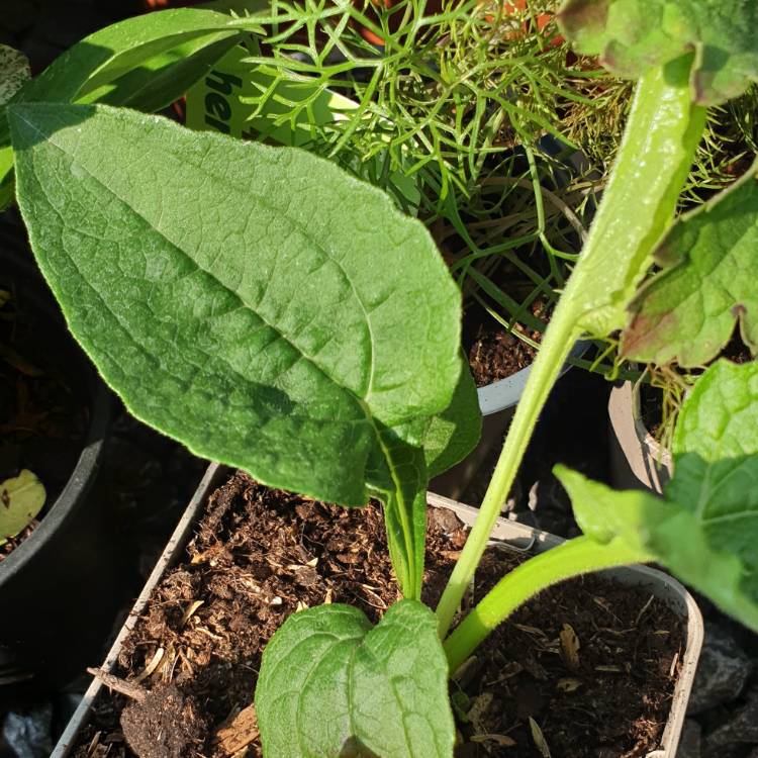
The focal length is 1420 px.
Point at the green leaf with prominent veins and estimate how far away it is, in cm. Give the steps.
Location: (247, 298)
Edge pixels: (12, 116), (420, 436)
Apparent size = sqrt((420 - 12)**2 + (436 - 116)**2) = 519 px
Actual size ~ 9.7 cm
Depth = focal length * actual size / apparent size = 1420 * 9.7 / 519 = 26.5 cm
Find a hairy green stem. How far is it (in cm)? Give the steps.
Location: (598, 274)
Edge pixels: (441, 634), (691, 60)
Apparent size = sqrt((691 - 441)**2 + (634 - 60)**2) = 626 px
Actual size ~ 11.2 cm
Depth = focal length * actual size / apparent size = 1420 * 11.2 / 626 = 25.4 cm
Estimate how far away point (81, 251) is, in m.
0.264
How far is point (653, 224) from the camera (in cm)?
25.3
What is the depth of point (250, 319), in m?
0.271
